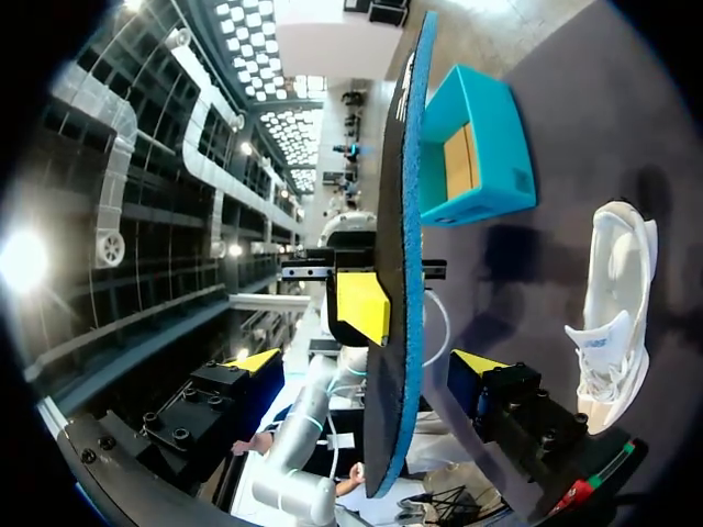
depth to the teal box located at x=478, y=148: 30.3 centimetres
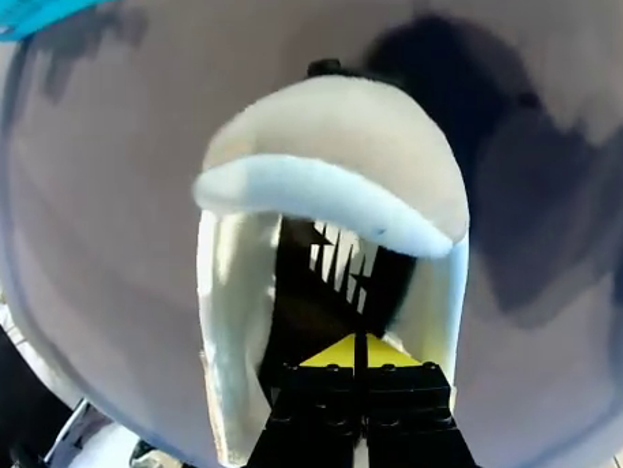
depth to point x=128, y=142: 17.0 centimetres
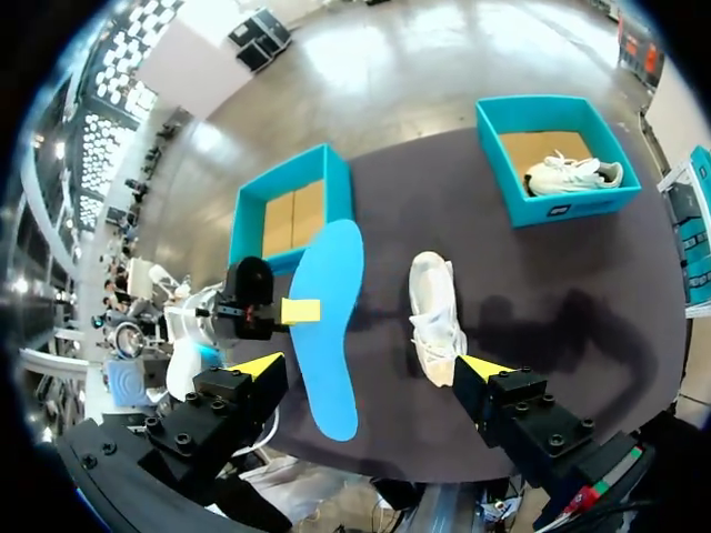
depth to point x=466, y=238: 51.5 centimetres
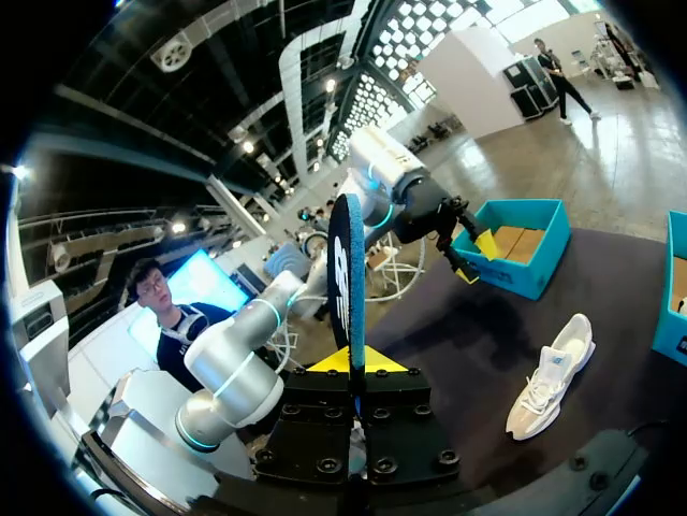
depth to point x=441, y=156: 592.7 centimetres
